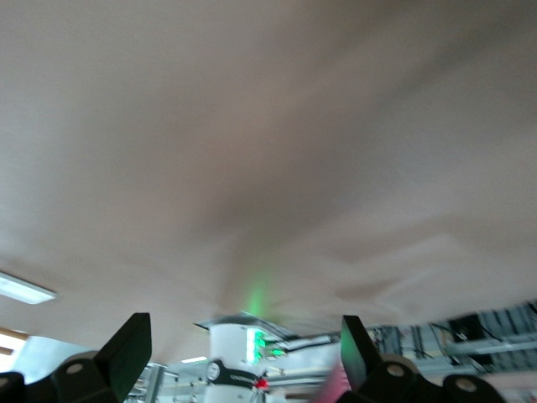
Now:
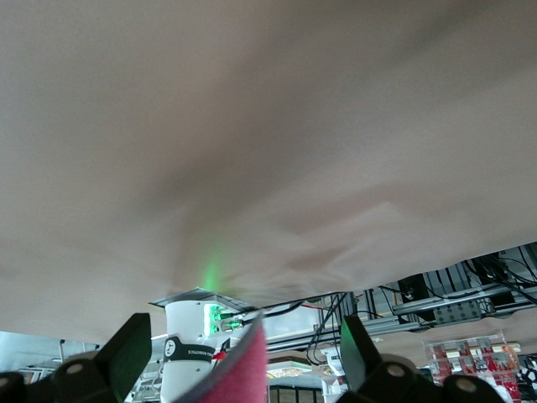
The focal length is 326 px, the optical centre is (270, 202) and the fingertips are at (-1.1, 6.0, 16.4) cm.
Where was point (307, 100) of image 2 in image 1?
[368, 128]
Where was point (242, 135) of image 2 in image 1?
[301, 162]
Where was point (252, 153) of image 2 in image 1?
[310, 180]
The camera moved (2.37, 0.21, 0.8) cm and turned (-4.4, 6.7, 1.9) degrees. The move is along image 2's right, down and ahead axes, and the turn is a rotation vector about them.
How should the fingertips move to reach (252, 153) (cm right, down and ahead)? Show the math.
Match in image 1: (310, 180)
Lens distortion: small
Without the rotation = (310, 180) rotated by (4.4, -6.7, -1.9) degrees = (271, 154)
Parallax in x = 271 - 252 = 19 px
Pixels from centre = 271 - 270 = 1 px
Depth = (focal length · move right - pixels from centre · move ahead) / parallax = (326 · 2.37 - 1 · 0.8) / 19 = (772.62 - 0.8) / 19 = 771.82 / 19 = 40.6 cm
Right of the camera = (x - centre x) · depth / focal length = (252 - 270) · 40.6 / 326 = -2.2 cm
Down from the camera = (y - centre y) · depth / focal length = (153 - 202) · 40.6 / 326 = -6.1 cm
From the fingertips = (right, down, depth) - fingertips = (-2.2, -6.1, 40.6) - (-1.1, 6.0, 16.4) = (-1.1, -12.1, 24.2) cm
Is that point where the fingertips would close? no
